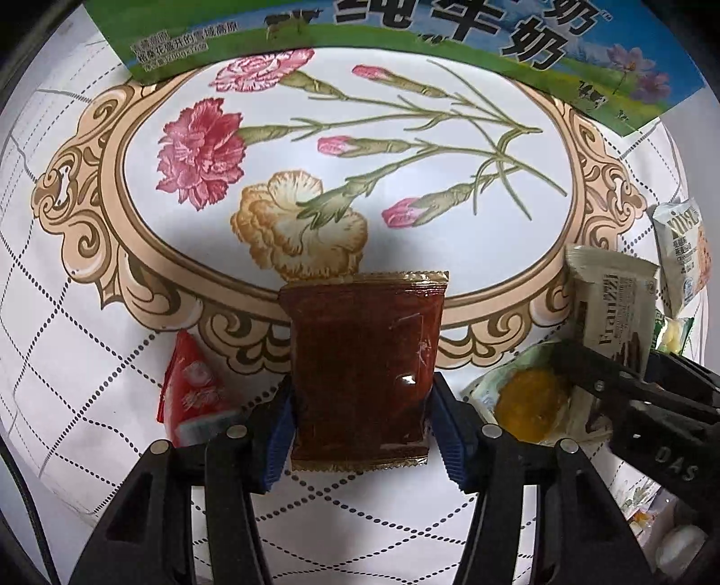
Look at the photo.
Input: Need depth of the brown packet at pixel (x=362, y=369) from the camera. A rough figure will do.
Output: That's 10 centimetres.
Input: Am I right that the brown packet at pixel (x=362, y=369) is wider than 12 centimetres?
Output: no
